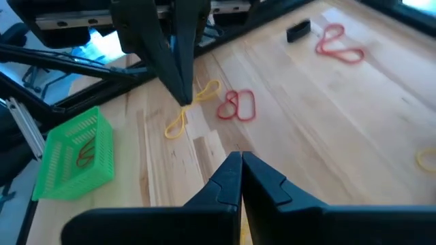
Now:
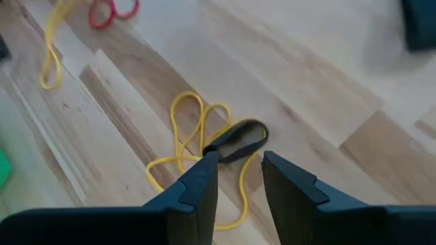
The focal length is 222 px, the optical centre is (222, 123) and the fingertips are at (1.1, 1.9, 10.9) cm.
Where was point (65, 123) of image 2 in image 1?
[168, 165]
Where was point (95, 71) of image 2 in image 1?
[205, 142]
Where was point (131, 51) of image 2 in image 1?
[237, 141]
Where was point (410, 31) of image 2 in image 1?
out of view
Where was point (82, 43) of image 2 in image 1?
[205, 122]
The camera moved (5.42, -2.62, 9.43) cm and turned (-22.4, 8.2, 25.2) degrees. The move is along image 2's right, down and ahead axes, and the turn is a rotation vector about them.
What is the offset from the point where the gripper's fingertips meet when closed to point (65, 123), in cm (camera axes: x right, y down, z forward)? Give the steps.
Match in image 1: (168, 165)
Lens distortion: small
With the camera's turn undone = (168, 165) rotated by (22.4, -8.2, -25.2) degrees = (140, 107)
Disparity in x = 140 − 65 = 75 px
Pixels from centre = 140 − 222 = -82 px
Depth = (focal length × move right − pixels from centre × move ahead) ÷ disparity = (222 × 5.42 − (-82) × 9.43) ÷ 75 = (1203.24 − (-773.26)) ÷ 75 = 1976.5 ÷ 75 = 26.4 cm
Right of the camera ≈ -18.9 cm
Down from the camera ≈ 0.0 cm
Offset = (right, down, depth) − fingertips = (-18.9, 0.0, 26.4) − (1.1, 1.9, 10.9) = (-20.0, -1.9, 15.5) cm
Between the fingers? no
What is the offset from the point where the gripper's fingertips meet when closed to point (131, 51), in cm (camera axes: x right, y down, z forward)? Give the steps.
Match in image 1: (237, 141)
Lens distortion: small
With the camera's turn undone = (237, 141) rotated by (22.4, -8.2, -25.2) degrees = (193, 53)
Disparity in x = 193 − 131 = 62 px
Pixels from centre = 193 − 222 = -29 px
Depth = (focal length × move right − pixels from centre × move ahead) ÷ disparity = (222 × 5.42 − (-29) × 9.43) ÷ 62 = (1203.24 − (-273.47)) ÷ 62 = 1476.71 ÷ 62 = 23.8 cm
Right of the camera = (x − centre x) × depth ÷ focal length = (131 − 222) × 23.8 ÷ 222 = -9.8 cm
Down from the camera = (y − centre y) × depth ÷ focal length = (51 − 123) × 23.8 ÷ 222 = -7.7 cm
Offset = (right, down, depth) − fingertips = (-9.8, -7.7, 23.8) − (1.1, 1.9, 10.9) = (-10.9, -9.6, 12.9) cm
Between the fingers? no
